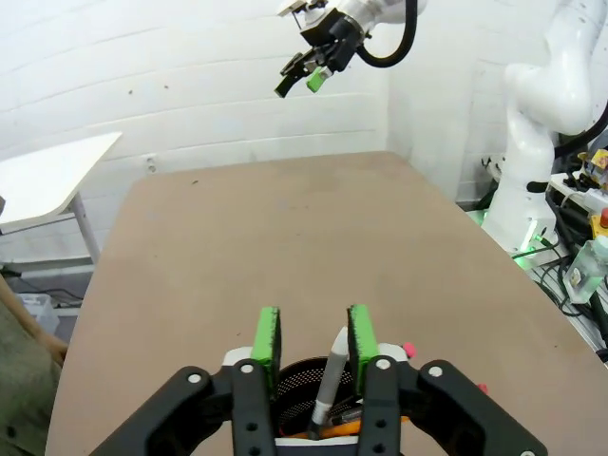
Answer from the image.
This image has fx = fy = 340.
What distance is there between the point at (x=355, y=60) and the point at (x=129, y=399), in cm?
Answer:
162.3 cm
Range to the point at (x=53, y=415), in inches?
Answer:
9.4 in
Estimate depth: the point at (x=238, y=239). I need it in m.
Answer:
0.484 m
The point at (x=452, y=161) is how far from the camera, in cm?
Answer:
189.2 cm
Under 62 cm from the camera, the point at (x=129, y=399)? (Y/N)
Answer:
Y
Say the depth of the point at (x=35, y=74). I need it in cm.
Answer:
118.5 cm
